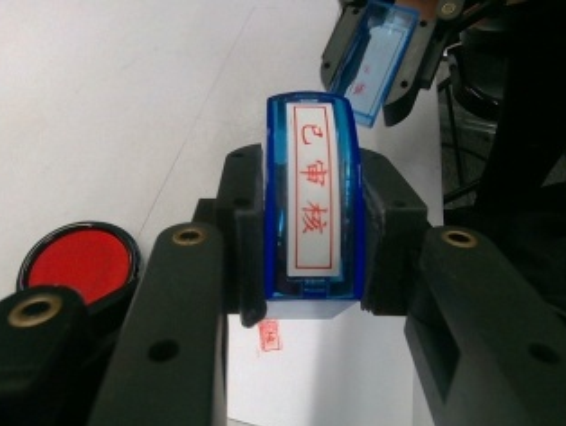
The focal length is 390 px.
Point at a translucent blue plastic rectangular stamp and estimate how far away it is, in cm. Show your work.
Position in the image: (370, 65)
Opposite edges: (350, 50), (395, 70)
Size in pixels = √((395 − 350)² + (70 − 50)²) = 49 px
Real size ≈ 2.2 cm
Distance from the camera = focal length × real size ÷ size in pixels = 390 × 2.2 ÷ 49 = 17.5 cm
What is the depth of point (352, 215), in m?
0.097
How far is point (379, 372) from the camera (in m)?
0.214
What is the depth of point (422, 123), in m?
0.335
